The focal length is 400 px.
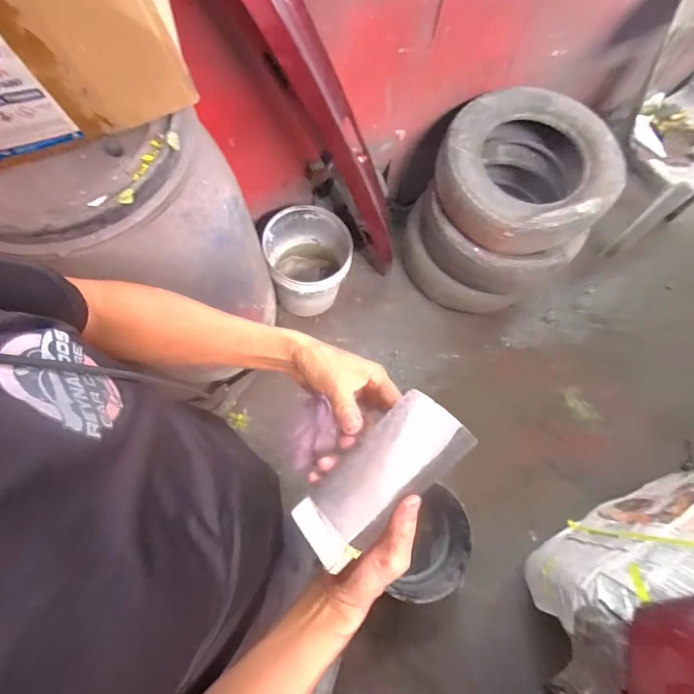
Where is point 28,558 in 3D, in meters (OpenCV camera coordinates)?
(-0.147, 0.098, 0.186)

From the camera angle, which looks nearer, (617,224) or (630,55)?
(630,55)

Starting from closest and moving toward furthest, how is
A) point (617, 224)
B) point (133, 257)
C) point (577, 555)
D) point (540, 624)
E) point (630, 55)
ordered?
point (133, 257), point (577, 555), point (540, 624), point (630, 55), point (617, 224)

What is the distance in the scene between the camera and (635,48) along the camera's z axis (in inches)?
51.45

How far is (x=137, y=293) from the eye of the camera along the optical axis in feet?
1.43

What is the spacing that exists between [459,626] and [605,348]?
1.11m

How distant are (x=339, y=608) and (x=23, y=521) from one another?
26.9 cm

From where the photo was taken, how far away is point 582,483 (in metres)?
1.36

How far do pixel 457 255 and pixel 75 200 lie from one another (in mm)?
1039

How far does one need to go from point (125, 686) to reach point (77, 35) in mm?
640

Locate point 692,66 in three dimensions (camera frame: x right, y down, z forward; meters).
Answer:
(1.166, -0.947, 1.361)

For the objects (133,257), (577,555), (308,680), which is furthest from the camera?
(577,555)

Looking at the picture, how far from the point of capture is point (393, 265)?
1.58m

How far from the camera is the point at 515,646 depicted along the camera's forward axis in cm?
116.5

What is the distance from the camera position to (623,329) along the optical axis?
5.137 feet

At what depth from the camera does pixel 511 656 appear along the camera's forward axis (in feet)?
3.81

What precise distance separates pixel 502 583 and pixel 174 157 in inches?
56.49

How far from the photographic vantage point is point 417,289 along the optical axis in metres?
1.54

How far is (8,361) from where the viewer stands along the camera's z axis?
233mm

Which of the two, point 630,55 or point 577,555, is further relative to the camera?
point 630,55

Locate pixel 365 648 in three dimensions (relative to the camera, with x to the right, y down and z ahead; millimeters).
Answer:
(63, 1019, 1361)

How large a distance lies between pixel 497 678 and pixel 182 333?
1341mm

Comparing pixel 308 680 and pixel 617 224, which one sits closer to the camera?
pixel 308 680
